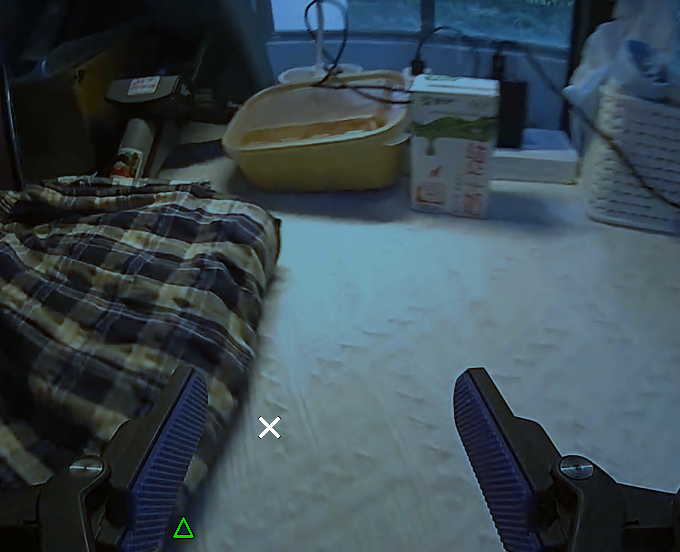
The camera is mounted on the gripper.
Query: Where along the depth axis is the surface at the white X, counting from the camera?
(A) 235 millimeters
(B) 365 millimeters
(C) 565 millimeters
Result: A
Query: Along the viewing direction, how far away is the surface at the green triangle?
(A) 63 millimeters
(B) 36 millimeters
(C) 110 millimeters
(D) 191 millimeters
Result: D
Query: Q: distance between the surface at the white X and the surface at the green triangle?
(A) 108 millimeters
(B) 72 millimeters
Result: B
